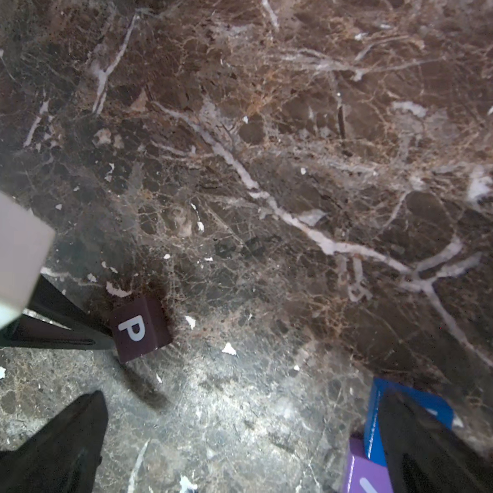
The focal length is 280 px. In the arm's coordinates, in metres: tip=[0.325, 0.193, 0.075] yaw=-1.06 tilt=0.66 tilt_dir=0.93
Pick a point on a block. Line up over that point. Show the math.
Block: at (141, 334)
Going straight down, the gripper lands at: (274, 362)
Gap right in the image ≈ -0.079 m
Gap up in the image ≈ 0.010 m
Image right, in the arm's axes = (cos(yaw), sin(yaw)) = (cos(-1.06), sin(-1.06)) = (0.489, -0.872)
Image up, in the arm's axes = (-sin(yaw), cos(yaw)) = (0.872, 0.489)
Move = gap right × image right + gap up × image up = -0.079 × (0.489, -0.872) + 0.010 × (0.872, 0.489) = (-0.030, 0.074) m
New position = tip + move = (0.325, 0.193) + (-0.030, 0.074) = (0.295, 0.267) m
Length of the move = √((-0.030)² + 0.074²) = 0.080 m
Lined up before moving (within 0.02 m)? 0.080 ≥ 0.02, so no
